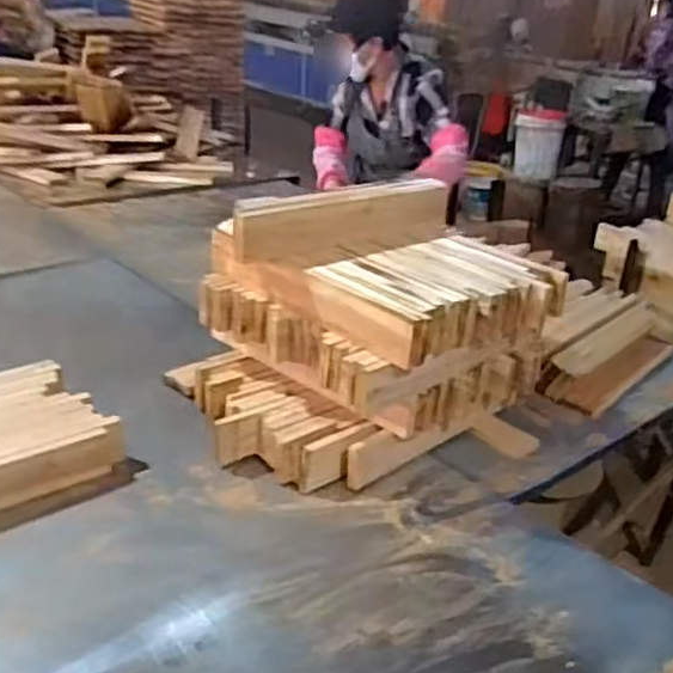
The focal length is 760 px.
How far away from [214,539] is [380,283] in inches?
19.22

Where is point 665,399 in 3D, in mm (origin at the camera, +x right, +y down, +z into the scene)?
(841, 160, 1855)

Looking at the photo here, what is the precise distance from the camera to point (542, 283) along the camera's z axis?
52.97 inches

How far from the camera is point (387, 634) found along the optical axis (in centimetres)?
101.8

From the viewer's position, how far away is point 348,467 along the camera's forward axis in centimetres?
127.6

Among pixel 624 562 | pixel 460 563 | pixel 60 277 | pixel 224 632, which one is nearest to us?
pixel 224 632

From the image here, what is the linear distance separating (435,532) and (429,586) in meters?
0.12

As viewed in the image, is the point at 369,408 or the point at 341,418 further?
the point at 341,418

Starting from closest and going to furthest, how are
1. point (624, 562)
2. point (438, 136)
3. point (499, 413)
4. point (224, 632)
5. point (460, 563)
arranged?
point (224, 632)
point (460, 563)
point (499, 413)
point (624, 562)
point (438, 136)

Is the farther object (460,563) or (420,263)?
(420,263)

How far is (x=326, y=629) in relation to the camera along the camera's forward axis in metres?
0.99

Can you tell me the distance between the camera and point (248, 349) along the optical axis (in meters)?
1.59

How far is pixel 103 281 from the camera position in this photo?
6.685 feet

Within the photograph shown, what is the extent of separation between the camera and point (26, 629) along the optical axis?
1022 millimetres

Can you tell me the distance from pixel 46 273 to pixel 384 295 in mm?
1205

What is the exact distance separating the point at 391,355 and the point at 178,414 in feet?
1.68

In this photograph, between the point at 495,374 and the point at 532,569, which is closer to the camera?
the point at 532,569

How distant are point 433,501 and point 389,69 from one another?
73.31 inches

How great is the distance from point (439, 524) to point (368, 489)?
0.14 m

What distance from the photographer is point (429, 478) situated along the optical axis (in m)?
1.33

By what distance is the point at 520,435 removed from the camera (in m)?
1.49

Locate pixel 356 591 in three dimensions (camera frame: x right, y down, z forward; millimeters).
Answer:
(31, 381, 1097)

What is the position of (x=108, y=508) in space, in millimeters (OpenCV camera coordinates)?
(-365, 280, 1237)
